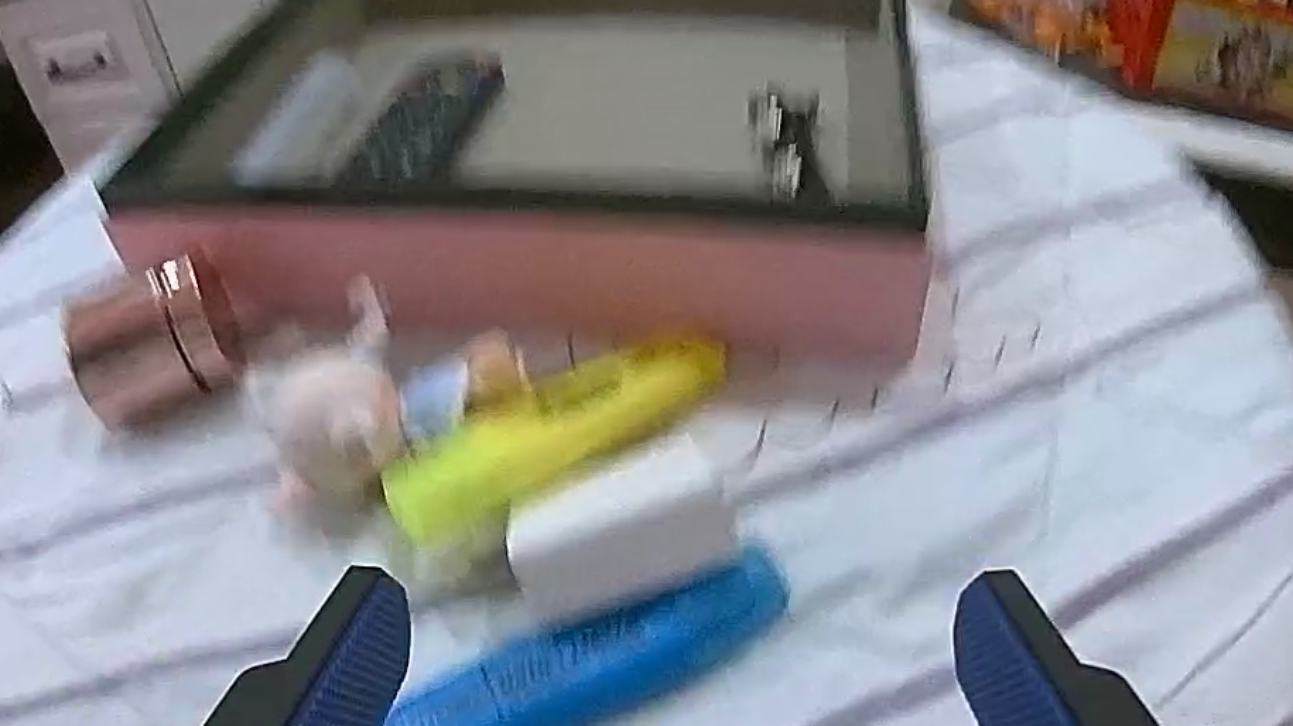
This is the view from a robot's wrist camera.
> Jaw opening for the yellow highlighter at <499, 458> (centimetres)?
Approximately 2.4 centimetres.
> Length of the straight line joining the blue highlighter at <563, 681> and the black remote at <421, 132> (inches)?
Approximately 8.9 inches.
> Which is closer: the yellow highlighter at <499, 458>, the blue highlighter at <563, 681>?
The blue highlighter.
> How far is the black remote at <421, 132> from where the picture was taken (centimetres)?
Approximately 32.5 centimetres.
